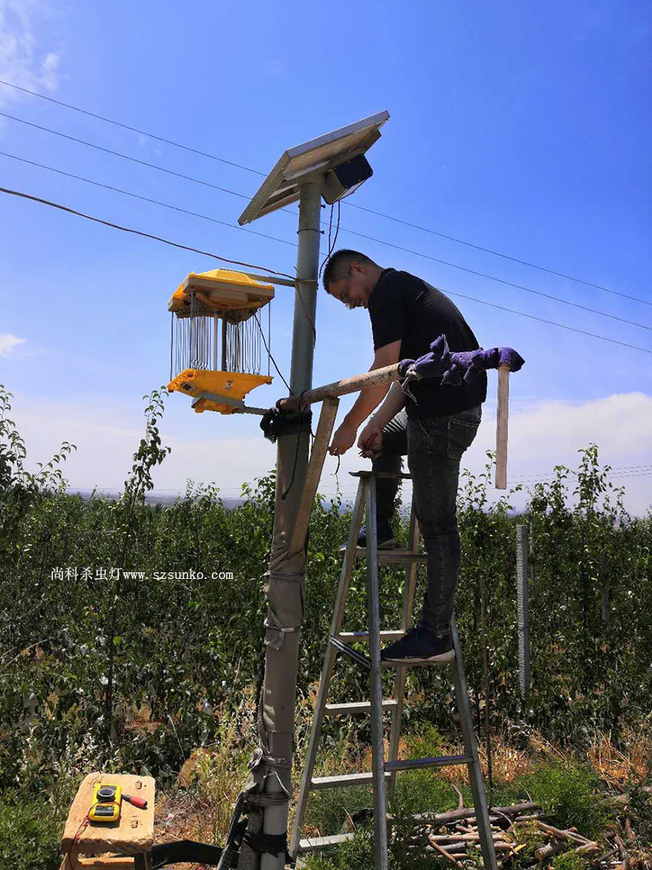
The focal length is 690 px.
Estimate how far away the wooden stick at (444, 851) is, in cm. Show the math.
Opposite edges: (428, 839), (458, 865)
Real span ~ 17.0 cm
Span in pixels = sqrt((458 - 428)**2 + (865 - 839)**2) = 40 px
Distance = focal length * real span / span in pixels = 690 * 17.0 / 40 = 293.2 cm
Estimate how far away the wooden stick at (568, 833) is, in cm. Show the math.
Opposite edges: (539, 827), (591, 841)
Real span ~ 25.3 cm
Span in pixels = sqrt((591 - 539)**2 + (841 - 827)**2) = 54 px
Distance = focal length * real span / span in pixels = 690 * 25.3 / 54 = 323.3 cm
